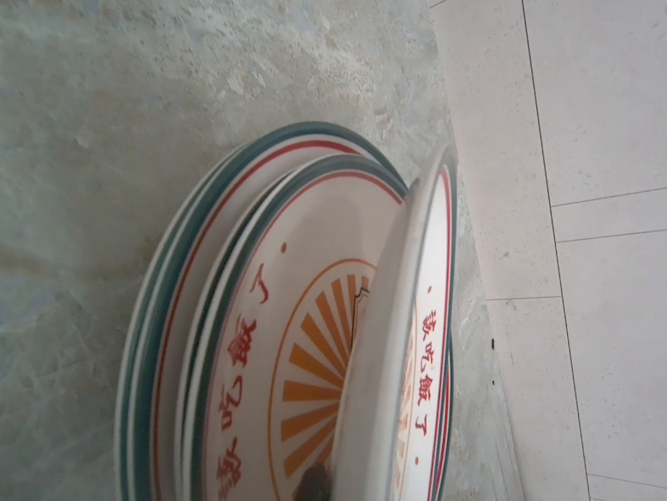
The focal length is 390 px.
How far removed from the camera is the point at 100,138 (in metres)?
0.116

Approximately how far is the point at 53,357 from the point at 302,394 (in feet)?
0.233

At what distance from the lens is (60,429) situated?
0.100m

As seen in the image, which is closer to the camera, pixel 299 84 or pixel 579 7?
pixel 299 84

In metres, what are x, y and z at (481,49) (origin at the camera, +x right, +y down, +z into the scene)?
(0.147, -0.186, 0.395)

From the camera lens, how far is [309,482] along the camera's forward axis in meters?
0.083

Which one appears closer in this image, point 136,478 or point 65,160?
point 136,478

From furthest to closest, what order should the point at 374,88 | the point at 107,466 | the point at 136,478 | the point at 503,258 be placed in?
the point at 503,258 > the point at 374,88 > the point at 107,466 > the point at 136,478

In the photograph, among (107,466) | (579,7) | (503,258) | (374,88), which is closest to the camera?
(107,466)

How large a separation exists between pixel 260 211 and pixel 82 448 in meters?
0.077

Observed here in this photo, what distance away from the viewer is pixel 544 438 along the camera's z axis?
50.7 cm

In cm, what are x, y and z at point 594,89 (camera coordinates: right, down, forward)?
(23.7, -13.5, 36.1)

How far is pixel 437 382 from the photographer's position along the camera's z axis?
203mm

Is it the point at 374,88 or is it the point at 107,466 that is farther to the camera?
the point at 374,88

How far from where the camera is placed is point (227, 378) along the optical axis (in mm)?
99

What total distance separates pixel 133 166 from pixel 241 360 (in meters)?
0.068

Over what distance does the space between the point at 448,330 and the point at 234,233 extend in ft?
0.488

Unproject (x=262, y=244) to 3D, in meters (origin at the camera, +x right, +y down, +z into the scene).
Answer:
(-0.020, -0.001, 0.108)

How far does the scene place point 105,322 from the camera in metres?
0.111

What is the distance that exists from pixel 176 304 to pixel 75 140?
57 mm

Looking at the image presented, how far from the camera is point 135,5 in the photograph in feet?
0.429

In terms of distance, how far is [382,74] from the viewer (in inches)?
10.85

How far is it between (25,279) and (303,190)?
0.077m
